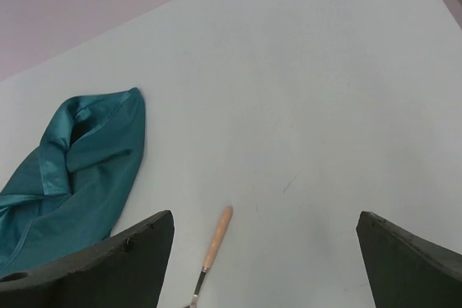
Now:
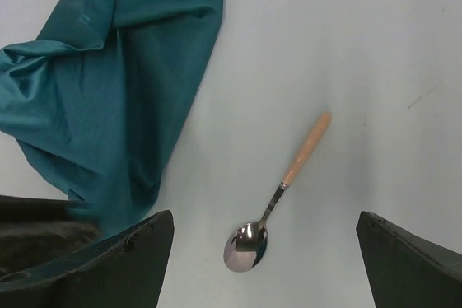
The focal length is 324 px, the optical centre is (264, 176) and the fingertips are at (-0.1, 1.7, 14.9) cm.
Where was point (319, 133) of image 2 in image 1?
[225, 222]
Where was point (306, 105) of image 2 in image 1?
[213, 204]
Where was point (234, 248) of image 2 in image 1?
out of view
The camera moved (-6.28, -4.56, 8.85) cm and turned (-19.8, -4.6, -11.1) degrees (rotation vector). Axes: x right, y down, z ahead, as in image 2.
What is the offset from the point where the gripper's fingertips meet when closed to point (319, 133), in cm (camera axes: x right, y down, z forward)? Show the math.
Same point in image 1: (225, 222)
Lens distortion: small
Corrected for the turn = (225, 222) rotated by (19.8, 4.6, 11.1) degrees = (254, 104)
Parallax in x = 254 - 319 = -65 px
Pixels from centre = 254 - 264 = -10 px
Depth = (focal length × move right - pixels from centre × move ahead) / parallax = (324 × (-6.28) - (-10) × 8.85) / (-65) = (-2034.72 - (-88.5)) / (-65) = -1946.22 / (-65) = 29.9 cm
Right of the camera = (x - centre x) × depth / focal length = (319 - 264) × 29.9 / 324 = 5.1 cm
Down from the camera = (y - centre y) × depth / focal length = (133 - 176) × 29.9 / 324 = -4.0 cm
Offset = (right, down, depth) - fingertips = (5.1, -4.0, 29.9) - (-0.1, 1.7, 14.9) = (5.2, -5.7, 15.0) cm
Between the fingers? no
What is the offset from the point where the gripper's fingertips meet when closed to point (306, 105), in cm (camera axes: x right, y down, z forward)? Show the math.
Same point in image 1: (213, 204)
Lens distortion: small
Corrected for the turn = (213, 204) rotated by (19.8, 4.6, 11.1) degrees = (245, 83)
Parallax in x = 245 - 306 = -61 px
Pixels from centre = 245 - 264 = -19 px
Depth = (focal length × move right - pixels from centre × move ahead) / parallax = (324 × (-6.28) - (-19) × 8.85) / (-61) = (-2034.72 - (-168.15)) / (-61) = -1866.57 / (-61) = 30.6 cm
Right of the camera = (x - centre x) × depth / focal length = (306 - 264) × 30.6 / 324 = 4.0 cm
Down from the camera = (y - centre y) × depth / focal length = (105 - 176) × 30.6 / 324 = -6.7 cm
Offset = (right, down, depth) - fingertips = (4.0, -6.7, 30.6) - (-0.1, 1.7, 14.9) = (4.1, -8.4, 15.7) cm
Between the fingers? no
